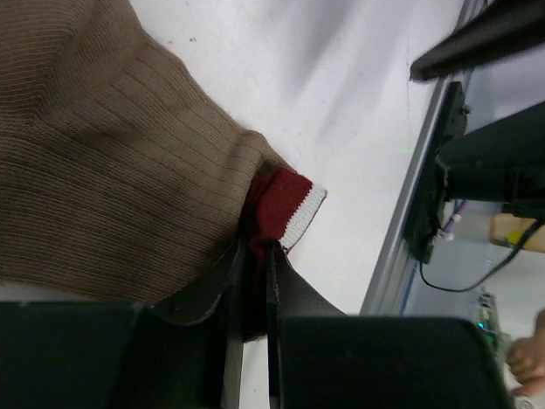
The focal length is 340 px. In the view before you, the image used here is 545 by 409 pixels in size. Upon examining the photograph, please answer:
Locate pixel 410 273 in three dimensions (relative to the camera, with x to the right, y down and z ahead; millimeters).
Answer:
(138, 68, 339)

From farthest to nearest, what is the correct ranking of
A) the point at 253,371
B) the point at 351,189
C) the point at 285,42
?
the point at 351,189 > the point at 285,42 > the point at 253,371

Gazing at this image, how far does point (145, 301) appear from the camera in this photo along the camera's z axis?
0.380 ft

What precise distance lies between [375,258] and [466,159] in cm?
15.9

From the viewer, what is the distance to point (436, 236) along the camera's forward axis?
0.36 metres

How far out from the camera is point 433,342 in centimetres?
3.2

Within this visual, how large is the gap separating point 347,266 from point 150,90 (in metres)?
0.18

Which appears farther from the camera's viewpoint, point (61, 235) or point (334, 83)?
point (334, 83)

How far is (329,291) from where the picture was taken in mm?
223

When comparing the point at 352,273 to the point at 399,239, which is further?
the point at 399,239

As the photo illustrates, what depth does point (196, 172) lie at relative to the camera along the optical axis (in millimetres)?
127

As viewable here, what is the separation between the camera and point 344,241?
0.23 m

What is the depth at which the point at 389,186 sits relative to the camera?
0.919 ft

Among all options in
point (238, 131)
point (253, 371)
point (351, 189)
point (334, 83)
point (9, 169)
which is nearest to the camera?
point (253, 371)

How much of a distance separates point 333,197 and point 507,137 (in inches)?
4.12

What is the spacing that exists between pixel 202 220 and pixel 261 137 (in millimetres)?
45

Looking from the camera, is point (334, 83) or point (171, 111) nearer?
point (171, 111)

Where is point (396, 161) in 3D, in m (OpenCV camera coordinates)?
(0.105, -0.036, 0.287)

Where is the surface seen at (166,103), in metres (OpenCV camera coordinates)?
(-0.036, -0.034, 0.114)

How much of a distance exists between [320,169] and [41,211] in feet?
0.47

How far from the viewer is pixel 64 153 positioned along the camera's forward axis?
0.09 metres

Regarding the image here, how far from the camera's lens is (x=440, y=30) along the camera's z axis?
338mm

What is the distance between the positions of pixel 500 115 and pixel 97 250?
70.3 cm
